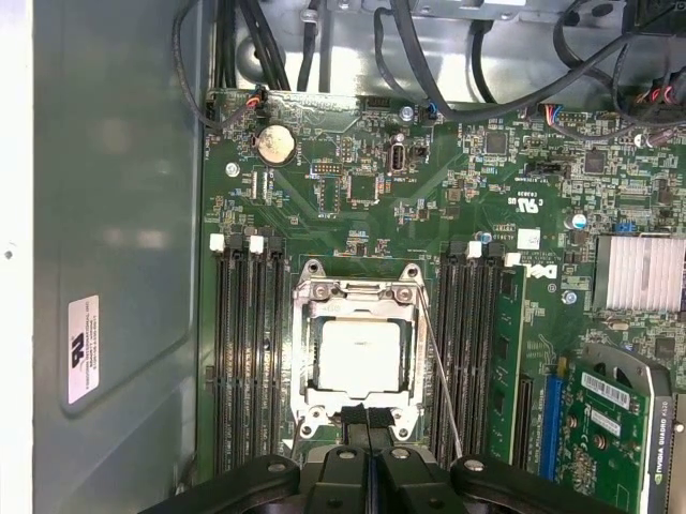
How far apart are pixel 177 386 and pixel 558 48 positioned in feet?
0.899

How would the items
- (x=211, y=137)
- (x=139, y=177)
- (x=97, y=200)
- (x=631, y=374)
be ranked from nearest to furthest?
(x=97, y=200) → (x=139, y=177) → (x=631, y=374) → (x=211, y=137)

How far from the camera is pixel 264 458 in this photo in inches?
4.35

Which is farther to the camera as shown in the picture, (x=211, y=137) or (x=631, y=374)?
(x=211, y=137)

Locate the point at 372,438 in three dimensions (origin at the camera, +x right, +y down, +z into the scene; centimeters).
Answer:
(0.9, 5.6, 13.3)

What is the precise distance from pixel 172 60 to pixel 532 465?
296mm

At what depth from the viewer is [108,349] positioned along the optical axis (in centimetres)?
14.6

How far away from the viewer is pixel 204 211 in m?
0.238

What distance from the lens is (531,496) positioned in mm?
95

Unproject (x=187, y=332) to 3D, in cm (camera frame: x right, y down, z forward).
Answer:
(-8.4, 3.8, 22.8)

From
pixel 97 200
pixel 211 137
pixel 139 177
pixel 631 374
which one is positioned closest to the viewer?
pixel 97 200

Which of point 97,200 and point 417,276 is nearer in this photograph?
point 97,200

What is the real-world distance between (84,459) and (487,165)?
0.231m

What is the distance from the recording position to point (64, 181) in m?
0.117

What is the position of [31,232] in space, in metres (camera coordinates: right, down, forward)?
(-0.066, -0.006, 0.089)

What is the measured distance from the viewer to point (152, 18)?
6.56 inches

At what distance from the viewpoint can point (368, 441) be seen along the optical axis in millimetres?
131

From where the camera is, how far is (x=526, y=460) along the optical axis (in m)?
0.251

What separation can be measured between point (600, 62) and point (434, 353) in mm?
192

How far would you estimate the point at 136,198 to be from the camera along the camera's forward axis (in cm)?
16.3

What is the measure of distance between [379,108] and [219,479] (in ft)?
0.655

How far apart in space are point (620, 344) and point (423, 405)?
4.89 inches

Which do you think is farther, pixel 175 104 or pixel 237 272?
pixel 237 272
